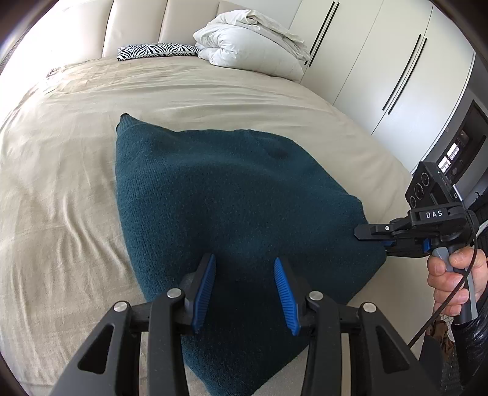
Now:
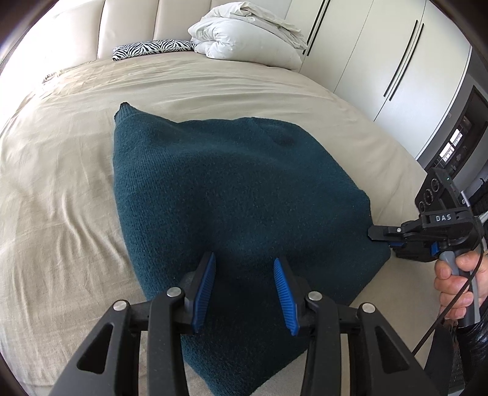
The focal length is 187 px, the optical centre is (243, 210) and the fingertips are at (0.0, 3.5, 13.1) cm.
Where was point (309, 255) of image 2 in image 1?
[304, 259]
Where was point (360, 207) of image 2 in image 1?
[352, 212]
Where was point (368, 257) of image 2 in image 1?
[363, 260]
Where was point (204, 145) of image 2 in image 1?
[202, 155]
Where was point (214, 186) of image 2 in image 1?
[213, 194]
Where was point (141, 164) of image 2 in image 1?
[142, 172]
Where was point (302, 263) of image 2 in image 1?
[299, 267]
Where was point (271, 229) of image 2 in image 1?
[267, 234]
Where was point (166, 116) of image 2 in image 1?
[168, 124]
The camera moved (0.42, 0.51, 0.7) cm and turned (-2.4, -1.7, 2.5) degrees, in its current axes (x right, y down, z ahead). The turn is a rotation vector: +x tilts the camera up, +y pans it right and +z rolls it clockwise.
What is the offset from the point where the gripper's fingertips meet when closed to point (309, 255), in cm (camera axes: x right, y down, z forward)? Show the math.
Same point in image 1: (304, 259)
Lens distortion: small
Corrected for the turn = (304, 259) rotated by (2.4, 1.7, -2.5) degrees = (311, 248)
Parallax in y = 248 − 255 = -7 px, too small to triangulate
Depth by eye ≈ 13.1 cm
Right of the camera ≈ 4.9 cm
Down from the camera ≈ 3.4 cm
From the fingertips = (right, down, depth) − fingertips = (4.9, 3.4, 13.1) − (0.0, 3.5, 13.1) = (4.9, -0.1, 0.0) cm
Between the fingers? maybe
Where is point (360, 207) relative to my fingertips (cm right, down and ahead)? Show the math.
Same point in image 1: (352, 212)
Lens distortion: too large to triangulate
Depth by eye ≈ 17.2 cm
Right of the camera ≈ 12.6 cm
Down from the camera ≈ -0.3 cm
From the fingertips = (right, down, depth) − fingertips = (12.6, -0.3, 17.2) − (0.0, 3.5, 13.1) = (12.6, -3.8, 4.1) cm
Between the fingers? no
